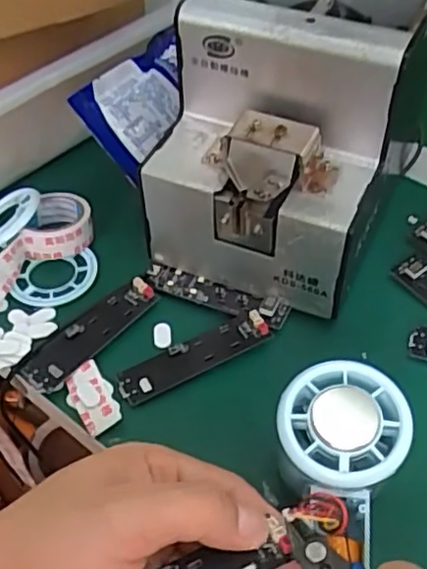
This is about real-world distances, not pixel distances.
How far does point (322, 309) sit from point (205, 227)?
8.4cm

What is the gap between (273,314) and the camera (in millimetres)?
397

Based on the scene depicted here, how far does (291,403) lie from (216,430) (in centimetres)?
6.4

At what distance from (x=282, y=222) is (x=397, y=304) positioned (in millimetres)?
105

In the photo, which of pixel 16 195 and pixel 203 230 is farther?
pixel 16 195

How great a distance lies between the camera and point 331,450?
0.926ft

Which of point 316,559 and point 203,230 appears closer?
point 316,559

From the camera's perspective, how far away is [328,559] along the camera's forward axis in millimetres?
253

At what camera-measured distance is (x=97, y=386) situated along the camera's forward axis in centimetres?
36.4

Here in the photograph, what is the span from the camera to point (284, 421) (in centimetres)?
29.0

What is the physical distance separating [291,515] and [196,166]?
198 millimetres

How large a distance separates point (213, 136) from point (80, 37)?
0.412 feet

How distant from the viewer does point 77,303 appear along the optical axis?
412 millimetres

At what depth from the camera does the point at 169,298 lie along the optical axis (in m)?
0.413

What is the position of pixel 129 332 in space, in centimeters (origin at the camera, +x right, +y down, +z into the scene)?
(-5.0, 2.9, 39.4)

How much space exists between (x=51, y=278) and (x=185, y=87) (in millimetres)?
147

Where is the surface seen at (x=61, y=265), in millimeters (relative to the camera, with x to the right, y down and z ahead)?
(-101, -12, 440)

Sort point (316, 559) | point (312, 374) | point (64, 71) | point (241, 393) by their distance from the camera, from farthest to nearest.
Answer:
1. point (64, 71)
2. point (241, 393)
3. point (312, 374)
4. point (316, 559)

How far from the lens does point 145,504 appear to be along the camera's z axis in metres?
0.240

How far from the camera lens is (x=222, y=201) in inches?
14.38

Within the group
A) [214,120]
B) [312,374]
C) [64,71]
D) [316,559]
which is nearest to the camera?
[316,559]

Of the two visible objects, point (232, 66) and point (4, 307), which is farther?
point (4, 307)

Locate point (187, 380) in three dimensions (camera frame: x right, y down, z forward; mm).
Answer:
(-14, 54, 373)
